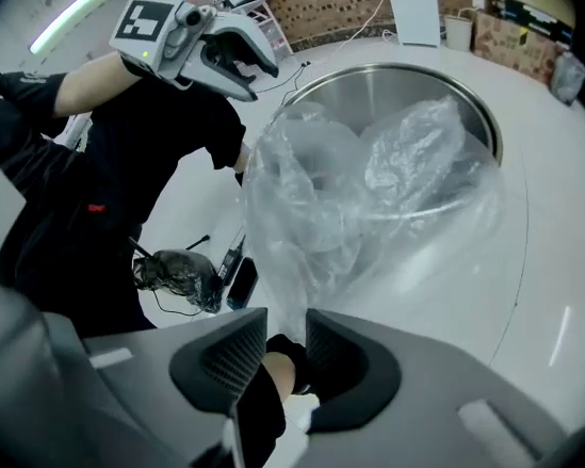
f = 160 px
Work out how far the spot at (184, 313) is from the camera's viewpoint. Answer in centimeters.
About 55.3 centimeters.
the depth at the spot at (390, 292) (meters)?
About 0.307 meters.
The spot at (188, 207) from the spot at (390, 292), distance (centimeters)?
About 98.9 centimeters.
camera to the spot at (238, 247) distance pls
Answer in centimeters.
About 52.6 centimeters.
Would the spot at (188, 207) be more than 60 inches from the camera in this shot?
No.
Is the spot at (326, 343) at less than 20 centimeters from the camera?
Yes.
